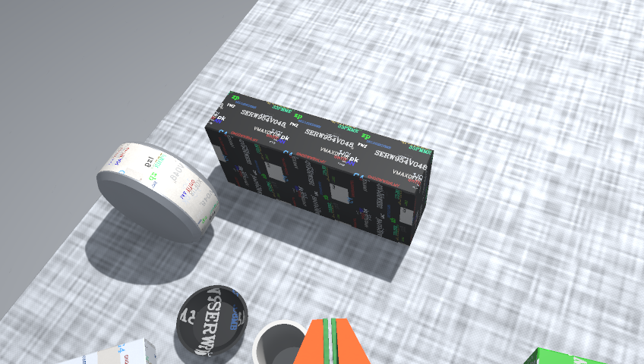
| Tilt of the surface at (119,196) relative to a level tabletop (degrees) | 90° |
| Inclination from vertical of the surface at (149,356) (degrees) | 1° |
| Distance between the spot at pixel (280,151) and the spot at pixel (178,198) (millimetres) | 75 mm |
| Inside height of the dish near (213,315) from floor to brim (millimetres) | 9 mm |
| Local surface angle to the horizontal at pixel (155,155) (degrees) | 12° |
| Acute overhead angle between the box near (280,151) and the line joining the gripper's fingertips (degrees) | 26° |
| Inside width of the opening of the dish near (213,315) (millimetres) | 46 mm |
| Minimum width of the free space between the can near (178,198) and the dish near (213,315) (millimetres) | 35 mm |
